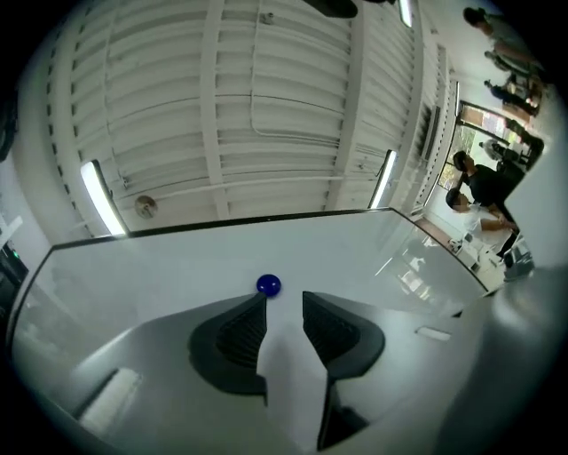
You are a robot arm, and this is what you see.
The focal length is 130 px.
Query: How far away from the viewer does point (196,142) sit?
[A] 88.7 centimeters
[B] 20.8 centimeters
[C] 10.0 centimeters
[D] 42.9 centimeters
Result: A
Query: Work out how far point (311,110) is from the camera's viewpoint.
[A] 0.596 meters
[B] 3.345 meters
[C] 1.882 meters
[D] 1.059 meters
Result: D
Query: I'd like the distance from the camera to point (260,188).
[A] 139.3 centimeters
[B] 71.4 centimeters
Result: A
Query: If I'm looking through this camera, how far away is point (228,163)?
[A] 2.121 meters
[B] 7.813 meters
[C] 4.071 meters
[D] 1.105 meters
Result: D
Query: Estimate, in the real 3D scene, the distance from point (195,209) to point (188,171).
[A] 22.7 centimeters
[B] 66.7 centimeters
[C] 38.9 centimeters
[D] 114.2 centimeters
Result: C
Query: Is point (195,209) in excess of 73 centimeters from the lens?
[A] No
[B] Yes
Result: B
